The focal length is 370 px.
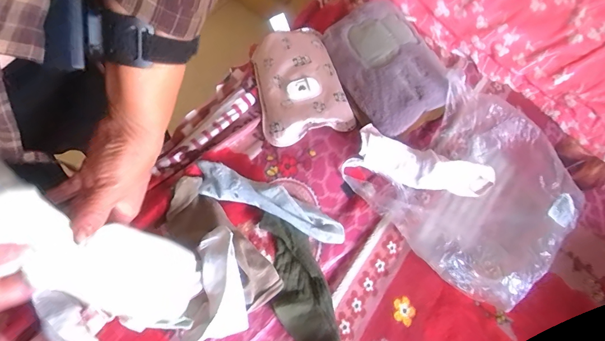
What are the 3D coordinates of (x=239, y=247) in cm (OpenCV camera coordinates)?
(-8.6, 10.5, 50.3)

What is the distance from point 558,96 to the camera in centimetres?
77.4

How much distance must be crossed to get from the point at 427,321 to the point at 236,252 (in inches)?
12.42

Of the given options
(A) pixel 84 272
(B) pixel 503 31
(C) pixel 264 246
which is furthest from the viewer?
(B) pixel 503 31

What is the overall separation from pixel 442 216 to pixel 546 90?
422mm

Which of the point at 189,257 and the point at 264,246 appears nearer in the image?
the point at 189,257

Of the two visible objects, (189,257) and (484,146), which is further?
(484,146)

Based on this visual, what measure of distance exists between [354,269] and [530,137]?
36.6 centimetres

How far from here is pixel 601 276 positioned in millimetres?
639

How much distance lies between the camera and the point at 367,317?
545mm

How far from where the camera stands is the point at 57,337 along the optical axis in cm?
40.5

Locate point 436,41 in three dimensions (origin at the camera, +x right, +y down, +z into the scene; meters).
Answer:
(0.288, -0.276, 0.788)

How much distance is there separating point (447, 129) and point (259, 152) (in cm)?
34.7

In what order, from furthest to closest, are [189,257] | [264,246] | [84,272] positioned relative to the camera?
[264,246] > [189,257] > [84,272]

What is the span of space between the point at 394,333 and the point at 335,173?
0.862 feet

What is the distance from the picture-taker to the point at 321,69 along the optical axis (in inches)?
26.49

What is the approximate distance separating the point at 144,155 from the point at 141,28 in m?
0.102

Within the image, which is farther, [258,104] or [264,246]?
[258,104]

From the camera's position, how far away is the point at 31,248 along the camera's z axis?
0.281 meters

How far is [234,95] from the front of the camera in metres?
0.664

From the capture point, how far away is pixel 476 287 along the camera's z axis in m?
0.555

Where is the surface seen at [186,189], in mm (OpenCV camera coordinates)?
(-175, 28, 554)

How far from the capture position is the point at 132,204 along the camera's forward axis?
32.9 centimetres
